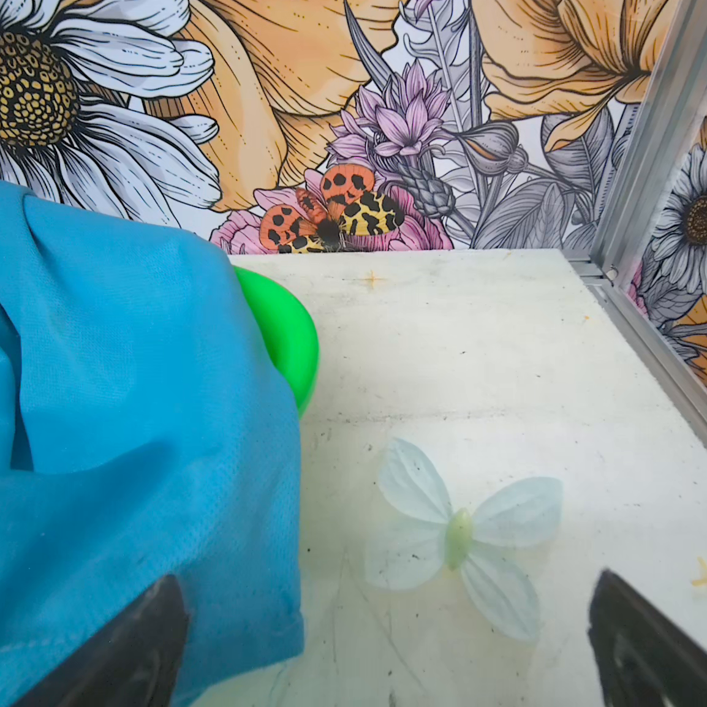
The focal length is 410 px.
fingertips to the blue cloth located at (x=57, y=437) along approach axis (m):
0.119
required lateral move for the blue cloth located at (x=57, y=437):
left
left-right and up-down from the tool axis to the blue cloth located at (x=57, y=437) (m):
0.183 left, 0.050 down
